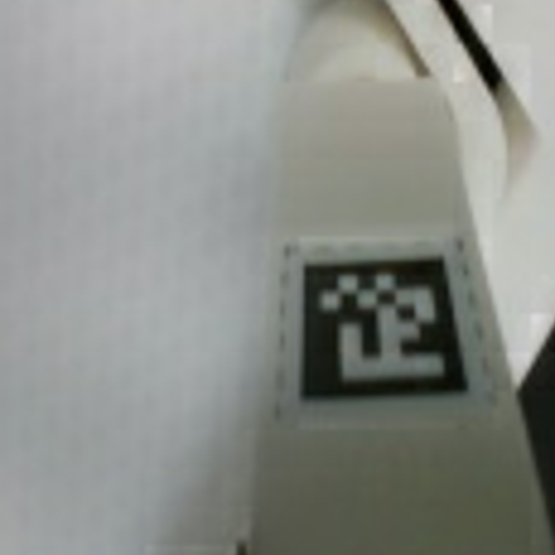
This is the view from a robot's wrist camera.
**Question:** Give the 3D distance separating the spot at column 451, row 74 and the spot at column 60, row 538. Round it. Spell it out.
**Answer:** twelve centimetres

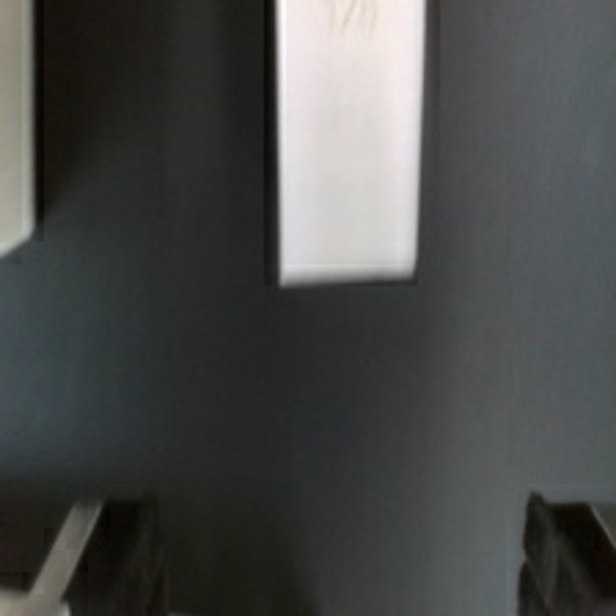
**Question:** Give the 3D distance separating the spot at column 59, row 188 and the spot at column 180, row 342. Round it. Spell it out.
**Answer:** four centimetres

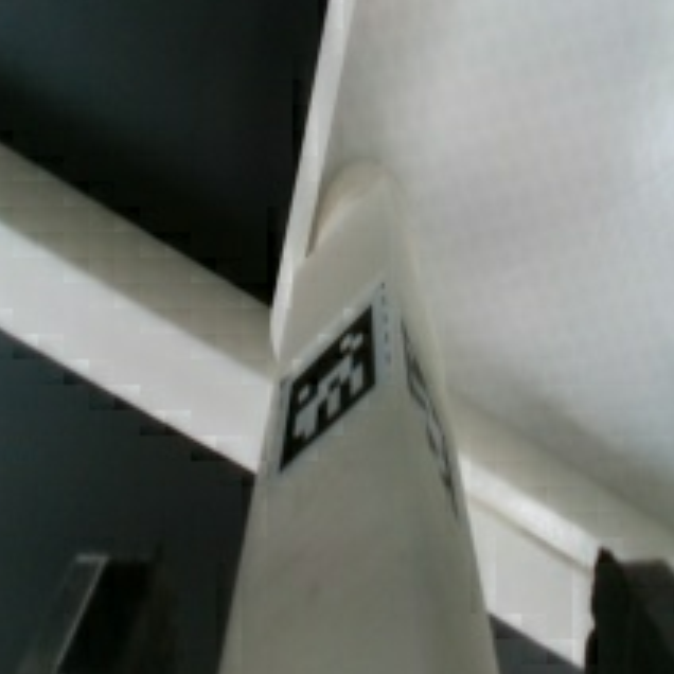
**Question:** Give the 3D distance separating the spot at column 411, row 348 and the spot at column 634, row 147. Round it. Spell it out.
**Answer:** eleven centimetres

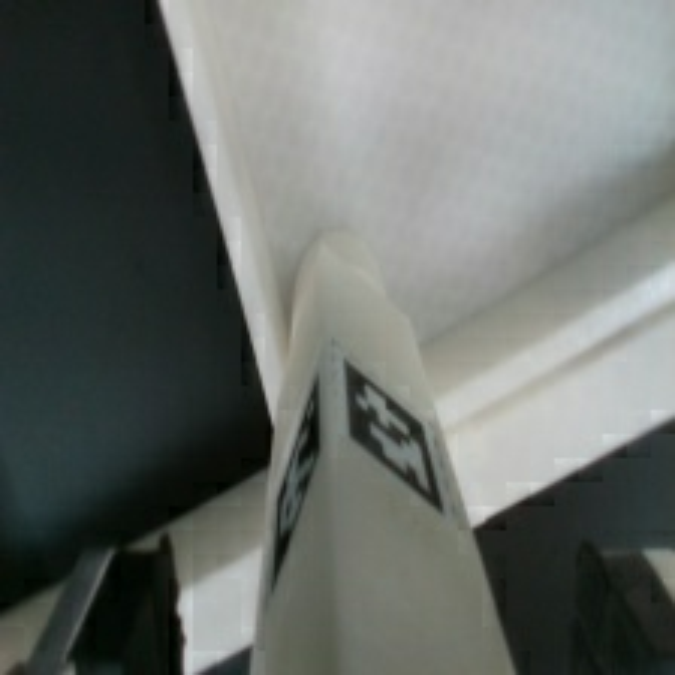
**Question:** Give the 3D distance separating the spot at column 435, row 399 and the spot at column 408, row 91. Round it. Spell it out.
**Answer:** six centimetres

